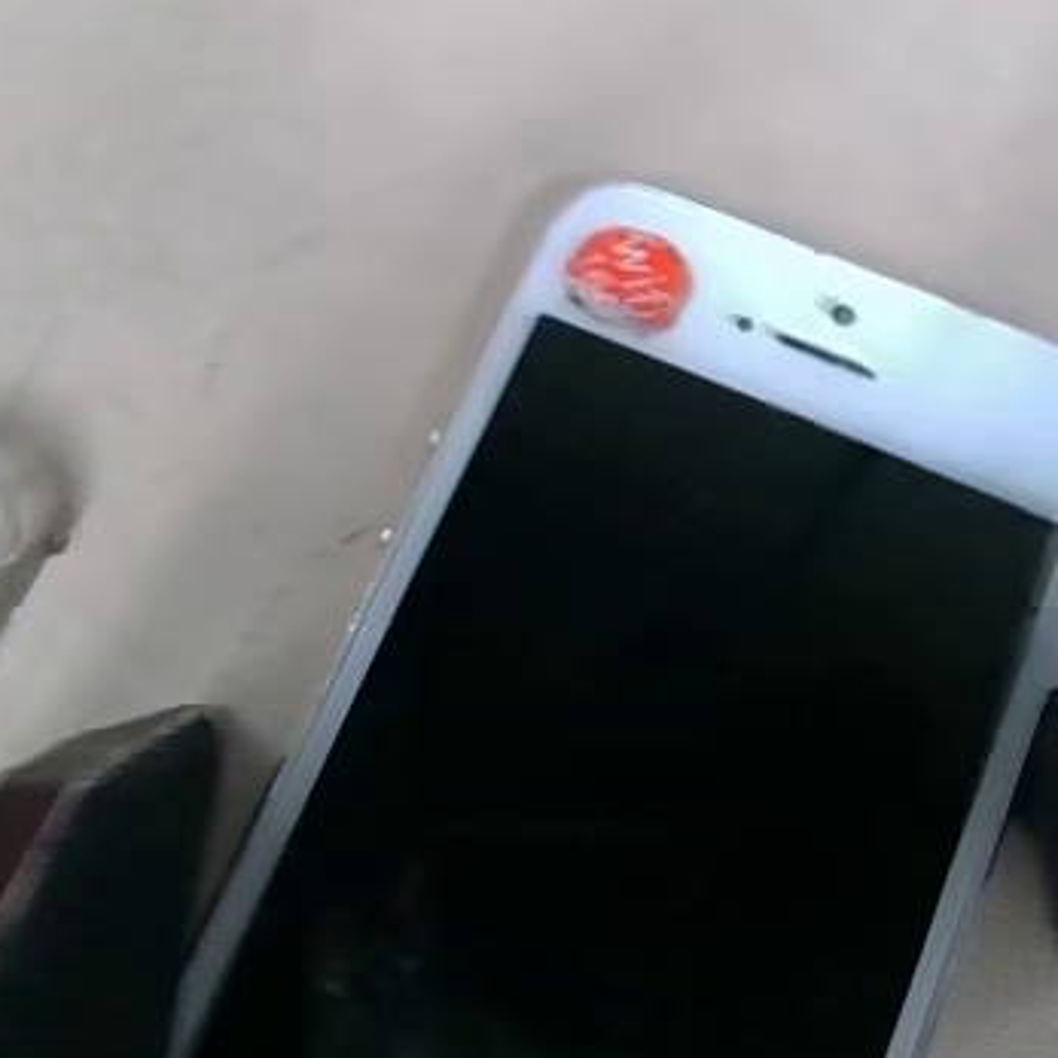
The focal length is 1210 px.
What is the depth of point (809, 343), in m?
0.106
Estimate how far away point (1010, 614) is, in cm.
10.0
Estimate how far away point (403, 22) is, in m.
0.116
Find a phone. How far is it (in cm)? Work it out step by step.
Location: (675, 843)
Edges: (290, 760), (940, 986)
Apparent span = sqrt((940 - 290)^2 + (986 - 760)^2) = 688 px
Real span ≈ 5.3 cm
Depth = focal length * real span / apparent span = 1210 * 5.3 / 688 = 9.3 cm
